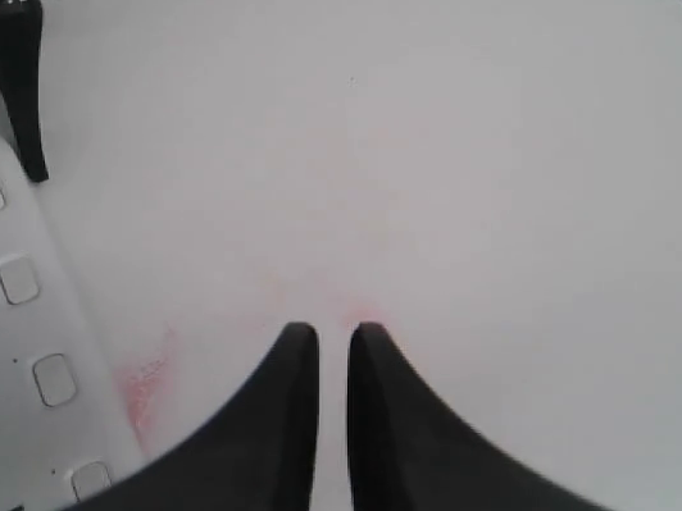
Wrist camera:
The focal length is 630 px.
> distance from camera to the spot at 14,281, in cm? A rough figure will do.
Maybe 24 cm.
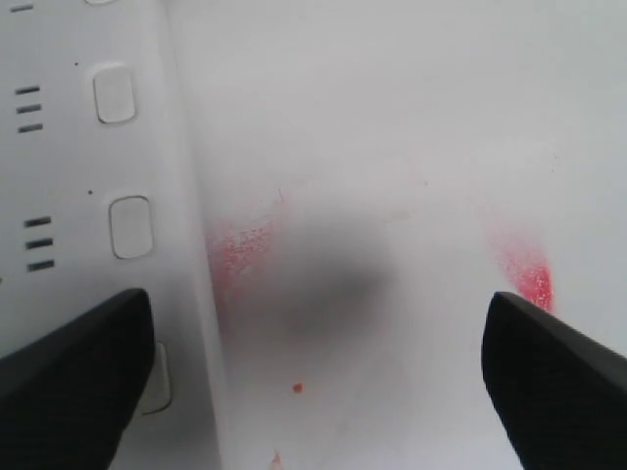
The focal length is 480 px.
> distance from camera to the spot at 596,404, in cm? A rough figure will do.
Maybe 8 cm.
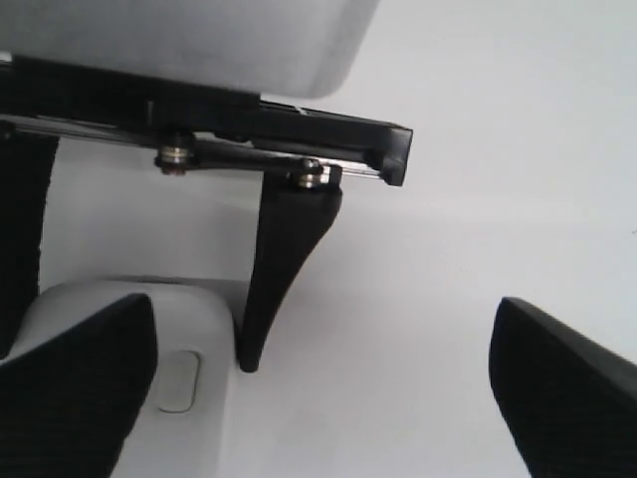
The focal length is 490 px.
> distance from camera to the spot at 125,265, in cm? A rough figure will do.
Maybe 20 cm.
